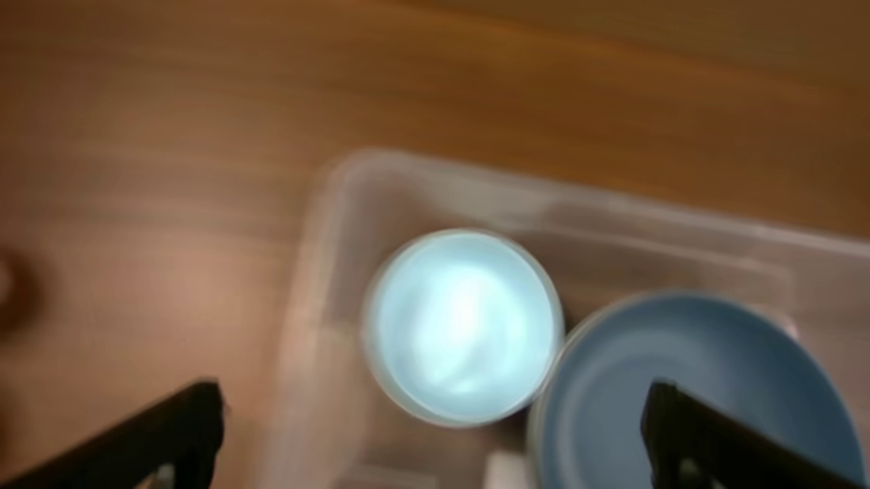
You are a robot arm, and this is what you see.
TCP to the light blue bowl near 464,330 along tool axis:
190 mm
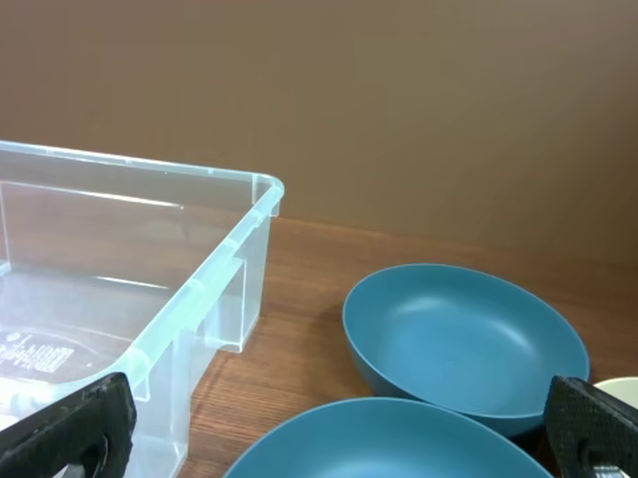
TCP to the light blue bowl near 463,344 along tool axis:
263 mm
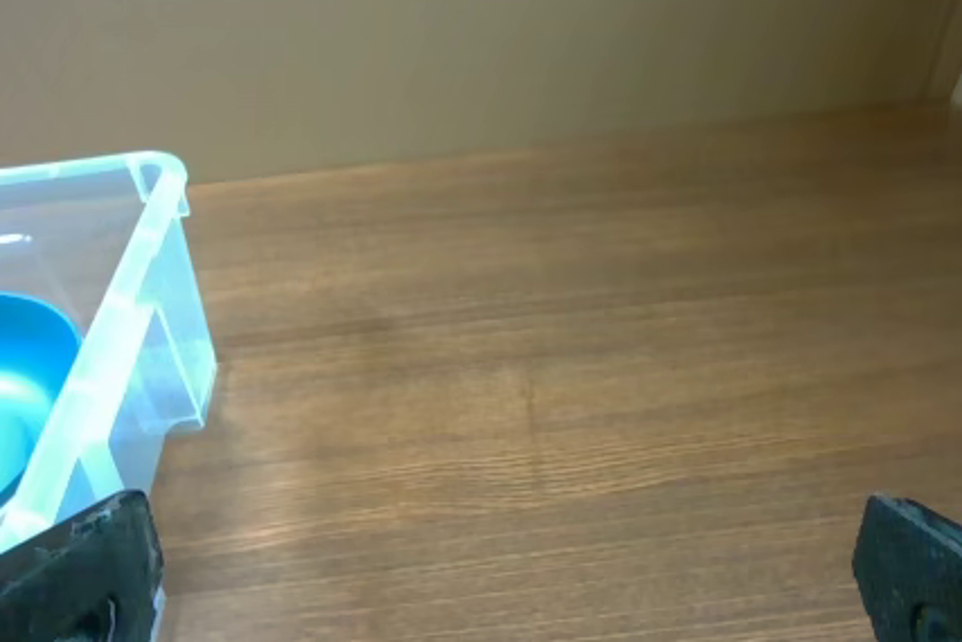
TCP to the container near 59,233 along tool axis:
311 mm
